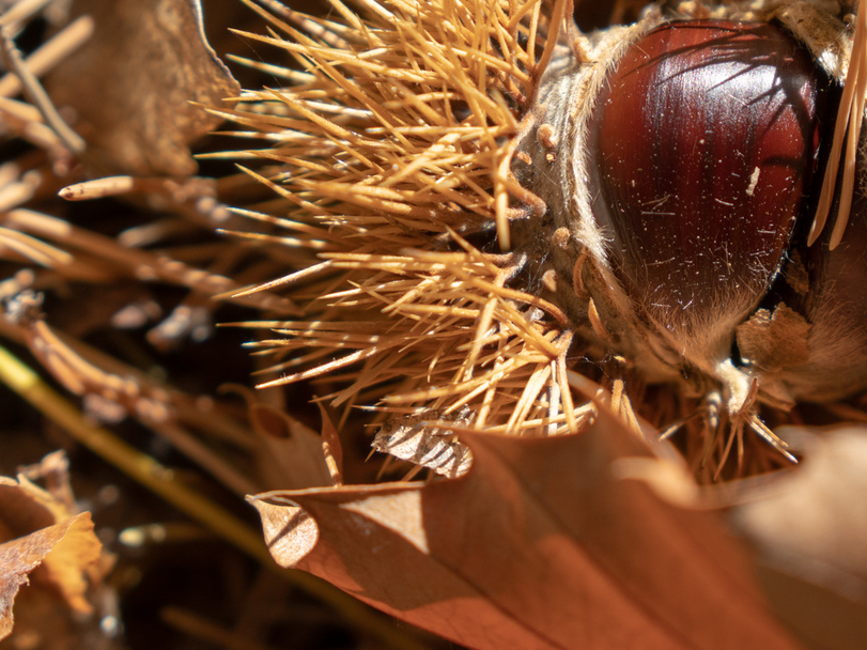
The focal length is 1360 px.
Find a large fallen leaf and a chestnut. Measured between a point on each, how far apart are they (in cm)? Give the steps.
Large fallen leaf: pixel (576, 588), depth ≈ 8.5 cm
Chestnut: pixel (672, 188), depth ≈ 9.7 cm
Offset across the image ≈ 2.6 cm
Depth offset = 9.7 − 8.5 = 1.2 cm
Straight-line distance = √(offset across the image² + depth offset²) = √(2.6² + 1.2²) = 2.9 cm
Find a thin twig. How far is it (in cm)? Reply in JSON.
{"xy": [143, 462], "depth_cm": 12.0}
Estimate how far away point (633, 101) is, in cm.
9.9
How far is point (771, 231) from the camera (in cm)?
9.7
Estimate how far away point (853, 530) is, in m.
0.070
